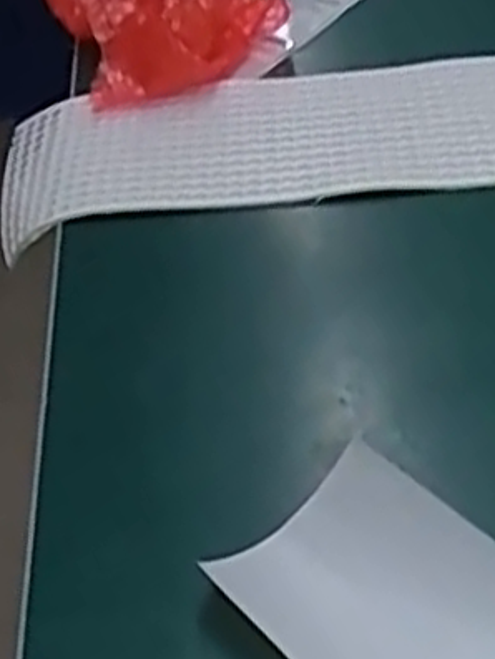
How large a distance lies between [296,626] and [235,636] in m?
0.022

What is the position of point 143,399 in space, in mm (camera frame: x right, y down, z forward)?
(-52, 35, 566)

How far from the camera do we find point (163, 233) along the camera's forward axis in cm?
59.0

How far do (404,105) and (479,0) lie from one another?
0.186 metres

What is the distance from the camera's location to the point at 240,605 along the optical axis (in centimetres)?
40.3

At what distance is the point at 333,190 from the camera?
0.582 m

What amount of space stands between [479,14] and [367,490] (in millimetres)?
455

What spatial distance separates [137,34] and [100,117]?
0.053m

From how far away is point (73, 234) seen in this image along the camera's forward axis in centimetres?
59.3

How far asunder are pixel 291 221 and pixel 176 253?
62mm

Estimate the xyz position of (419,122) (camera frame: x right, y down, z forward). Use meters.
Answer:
(0.093, -0.113, 0.621)

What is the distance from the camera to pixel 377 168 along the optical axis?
1.951ft

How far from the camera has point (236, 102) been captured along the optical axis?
65.0 centimetres

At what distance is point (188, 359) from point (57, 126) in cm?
19.6

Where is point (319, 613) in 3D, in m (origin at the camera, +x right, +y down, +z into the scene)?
(0.025, 0.100, 0.402)

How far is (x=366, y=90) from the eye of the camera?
0.653m

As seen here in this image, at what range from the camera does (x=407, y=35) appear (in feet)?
2.469

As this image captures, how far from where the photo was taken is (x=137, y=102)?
66.2 centimetres
